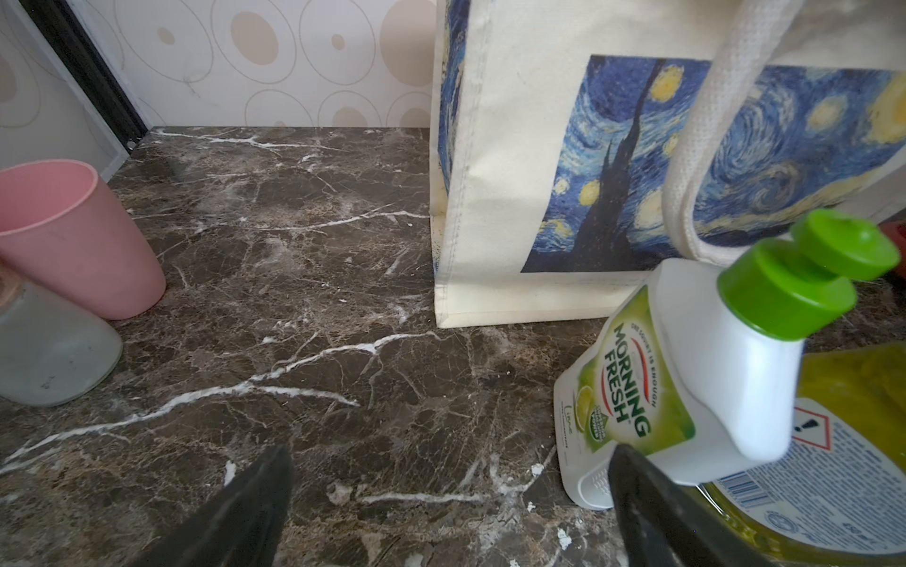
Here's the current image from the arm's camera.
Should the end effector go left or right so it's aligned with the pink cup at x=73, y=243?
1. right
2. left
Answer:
2.
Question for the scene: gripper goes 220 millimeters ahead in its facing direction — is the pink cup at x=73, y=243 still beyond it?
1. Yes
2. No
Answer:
2.
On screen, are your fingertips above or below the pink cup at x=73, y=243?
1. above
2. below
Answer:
2.
